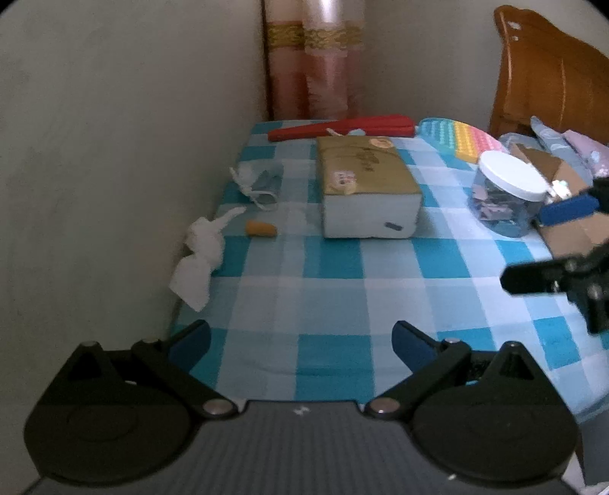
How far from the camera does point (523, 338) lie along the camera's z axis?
0.185 m

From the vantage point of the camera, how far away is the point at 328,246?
27.1 centimetres

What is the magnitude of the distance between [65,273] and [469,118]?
4.680 feet

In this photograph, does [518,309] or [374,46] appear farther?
[374,46]

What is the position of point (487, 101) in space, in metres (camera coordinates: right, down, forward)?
(0.838, -0.692, 0.941)

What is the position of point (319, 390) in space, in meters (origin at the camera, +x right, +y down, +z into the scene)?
(0.011, 0.091, 0.175)

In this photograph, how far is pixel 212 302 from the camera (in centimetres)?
22.9

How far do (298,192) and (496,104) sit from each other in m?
1.134

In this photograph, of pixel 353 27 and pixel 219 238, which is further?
pixel 353 27

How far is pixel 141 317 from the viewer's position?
0.173m

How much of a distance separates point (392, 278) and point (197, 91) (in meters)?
0.264

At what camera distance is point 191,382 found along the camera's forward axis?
6.9 cm

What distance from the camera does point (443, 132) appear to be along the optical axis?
1.542 feet

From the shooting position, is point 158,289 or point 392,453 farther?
point 158,289

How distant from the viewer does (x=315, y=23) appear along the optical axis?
16.67 inches

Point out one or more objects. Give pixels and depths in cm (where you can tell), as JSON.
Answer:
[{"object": "face mask", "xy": [263, 183], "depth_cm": 30.8}, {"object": "gold tissue pack", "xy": [362, 185], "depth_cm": 24.0}, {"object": "crumpled white tissue", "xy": [202, 253], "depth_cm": 23.0}, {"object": "red folded fan", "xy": [343, 130]}]

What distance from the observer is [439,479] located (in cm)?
3.3

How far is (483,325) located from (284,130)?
0.413 m
